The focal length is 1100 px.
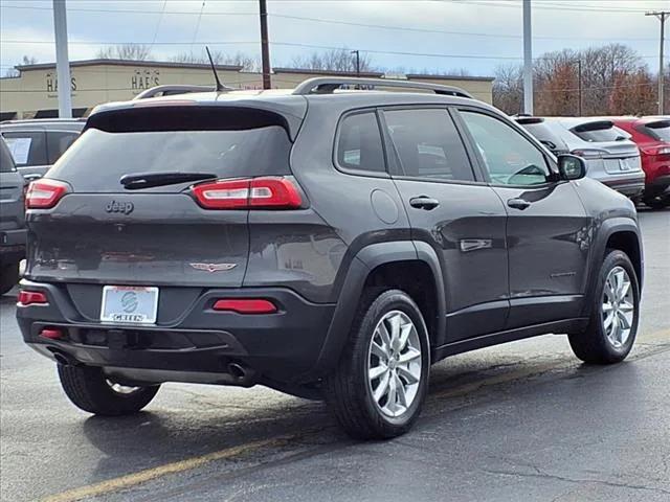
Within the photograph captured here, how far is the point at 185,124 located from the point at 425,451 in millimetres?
1996

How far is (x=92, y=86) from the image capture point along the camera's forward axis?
61.8 m

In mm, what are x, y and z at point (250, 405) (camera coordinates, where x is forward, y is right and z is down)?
(6605, -505, 926)

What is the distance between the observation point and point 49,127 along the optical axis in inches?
557

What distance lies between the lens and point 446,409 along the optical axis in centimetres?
621

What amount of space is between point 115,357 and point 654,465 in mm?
2565

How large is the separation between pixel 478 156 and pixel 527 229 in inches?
21.4

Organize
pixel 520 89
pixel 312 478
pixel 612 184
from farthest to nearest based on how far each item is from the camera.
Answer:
pixel 520 89 > pixel 612 184 > pixel 312 478

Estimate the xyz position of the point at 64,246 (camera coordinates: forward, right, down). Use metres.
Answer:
(5.47, -1.34, -0.02)

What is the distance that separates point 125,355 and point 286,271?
35.0 inches

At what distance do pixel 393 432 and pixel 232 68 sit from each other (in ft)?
168

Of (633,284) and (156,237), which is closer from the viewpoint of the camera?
(156,237)

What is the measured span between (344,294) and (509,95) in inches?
2734

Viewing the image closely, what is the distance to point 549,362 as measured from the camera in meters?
7.52

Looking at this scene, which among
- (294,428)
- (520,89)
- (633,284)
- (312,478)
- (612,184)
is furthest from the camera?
(520,89)

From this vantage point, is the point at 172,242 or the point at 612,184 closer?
the point at 172,242

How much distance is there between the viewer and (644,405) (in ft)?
20.1

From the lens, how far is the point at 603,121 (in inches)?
755

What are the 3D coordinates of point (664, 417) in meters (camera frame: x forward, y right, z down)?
(5.86, 1.75, 0.89)

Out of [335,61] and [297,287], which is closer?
[297,287]

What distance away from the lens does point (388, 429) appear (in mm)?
5523

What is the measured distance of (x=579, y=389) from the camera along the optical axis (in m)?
6.61

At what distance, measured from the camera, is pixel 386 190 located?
18.5 ft
